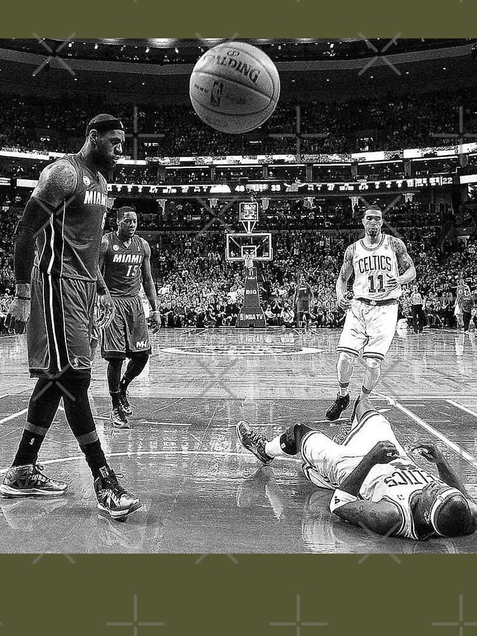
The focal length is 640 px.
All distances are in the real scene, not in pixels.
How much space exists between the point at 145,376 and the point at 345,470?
555 centimetres

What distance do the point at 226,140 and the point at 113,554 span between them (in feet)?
110

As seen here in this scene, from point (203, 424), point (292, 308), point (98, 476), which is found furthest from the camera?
point (292, 308)

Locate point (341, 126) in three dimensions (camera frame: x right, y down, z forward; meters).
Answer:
(5.33, -9.86, 32.88)

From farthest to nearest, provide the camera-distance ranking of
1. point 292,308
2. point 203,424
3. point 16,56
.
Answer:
1. point 16,56
2. point 292,308
3. point 203,424

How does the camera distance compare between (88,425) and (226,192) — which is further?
(226,192)

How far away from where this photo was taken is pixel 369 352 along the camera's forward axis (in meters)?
5.70

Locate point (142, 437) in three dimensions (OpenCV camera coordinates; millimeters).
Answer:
(-685, 853, 4559)

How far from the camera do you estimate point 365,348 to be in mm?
5762

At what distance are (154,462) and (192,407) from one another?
6.38 feet

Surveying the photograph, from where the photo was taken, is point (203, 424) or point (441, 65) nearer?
point (203, 424)

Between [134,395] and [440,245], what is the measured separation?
24476 millimetres

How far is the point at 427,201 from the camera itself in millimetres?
33031

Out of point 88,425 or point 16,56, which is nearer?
point 88,425

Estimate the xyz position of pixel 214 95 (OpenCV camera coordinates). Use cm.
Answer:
(-17, -153, 439)

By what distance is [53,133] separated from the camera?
32.0 m

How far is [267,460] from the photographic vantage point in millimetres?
3682

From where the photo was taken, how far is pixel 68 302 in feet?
10.0

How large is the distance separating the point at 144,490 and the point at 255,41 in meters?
29.6

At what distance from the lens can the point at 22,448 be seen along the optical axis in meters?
3.24

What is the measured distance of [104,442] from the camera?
440cm

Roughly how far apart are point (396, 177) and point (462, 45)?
627cm

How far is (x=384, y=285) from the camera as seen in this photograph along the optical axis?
570cm
